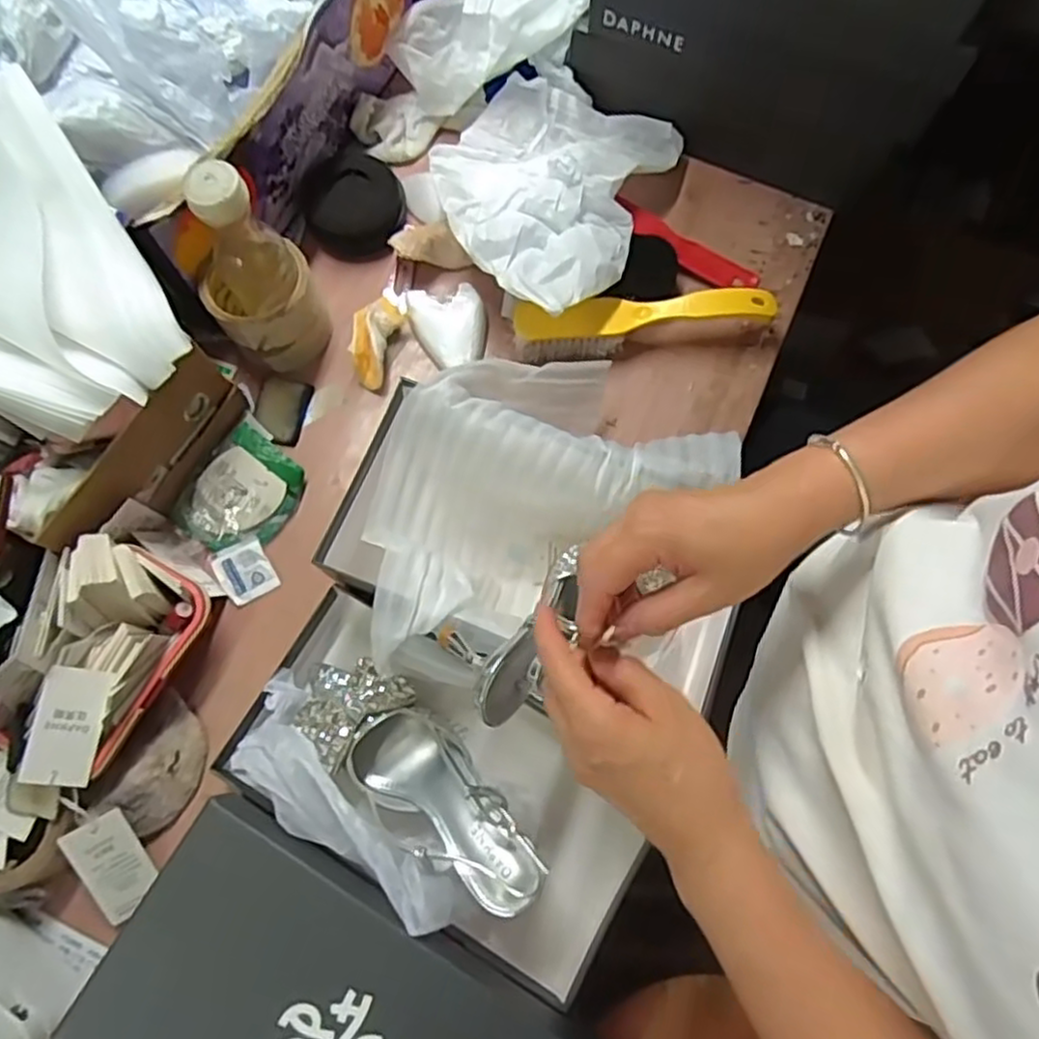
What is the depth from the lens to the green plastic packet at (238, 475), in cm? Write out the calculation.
Opposite edges: (282, 448), (205, 547)
Actual size parallel to the image plane ≈ 10.6 cm
Size in the image = √((282 - 205)² + (547 - 448)²) = 125 px
Focal length ≈ 730 px
Depth = focal length · actual size / size in the image = 730 · 10.6 / 125 = 61.9 cm
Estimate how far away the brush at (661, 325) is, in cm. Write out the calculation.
Opposite edges: (512, 332), (778, 314)
Actual size parallel to the image plane ≈ 23.5 cm
Size in the image = √((778 - 512)² + (332 - 314)²) = 267 px
Depth = focal length · actual size / size in the image = 730 · 23.5 / 267 = 64.3 cm
